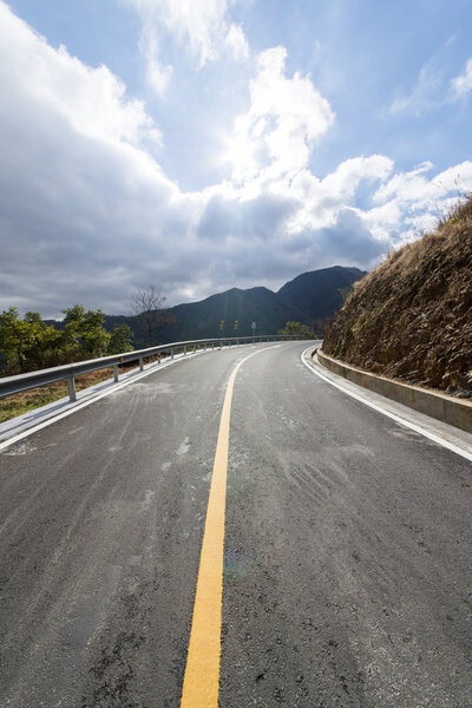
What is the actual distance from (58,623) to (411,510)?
2628mm

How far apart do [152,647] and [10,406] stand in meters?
7.85

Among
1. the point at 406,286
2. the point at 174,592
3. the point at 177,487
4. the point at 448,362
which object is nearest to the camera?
the point at 174,592

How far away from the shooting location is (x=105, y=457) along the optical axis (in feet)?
11.7

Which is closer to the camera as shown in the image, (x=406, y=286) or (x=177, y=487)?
(x=177, y=487)

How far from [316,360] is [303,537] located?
13.2 metres

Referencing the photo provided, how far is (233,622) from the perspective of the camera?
1.53 m

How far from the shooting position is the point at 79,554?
2037 mm

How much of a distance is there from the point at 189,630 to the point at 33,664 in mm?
720

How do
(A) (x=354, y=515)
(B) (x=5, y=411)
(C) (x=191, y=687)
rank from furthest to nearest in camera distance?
(B) (x=5, y=411), (A) (x=354, y=515), (C) (x=191, y=687)

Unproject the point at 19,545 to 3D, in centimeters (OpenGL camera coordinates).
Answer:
(-161, -143, -213)

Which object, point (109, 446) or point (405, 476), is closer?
point (405, 476)

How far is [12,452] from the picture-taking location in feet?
12.4

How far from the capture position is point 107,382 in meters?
8.60

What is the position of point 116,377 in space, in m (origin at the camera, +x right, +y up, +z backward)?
(-3.70, -0.71, -8.85)

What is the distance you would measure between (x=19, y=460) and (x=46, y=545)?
1.90 meters

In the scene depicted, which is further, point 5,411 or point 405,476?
point 5,411

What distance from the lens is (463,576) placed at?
181cm

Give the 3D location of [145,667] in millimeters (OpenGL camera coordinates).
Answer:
(-420, -1457, -1332)

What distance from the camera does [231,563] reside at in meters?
1.94

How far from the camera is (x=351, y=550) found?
204 centimetres

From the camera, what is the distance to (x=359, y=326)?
10383 mm

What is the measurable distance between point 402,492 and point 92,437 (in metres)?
4.01
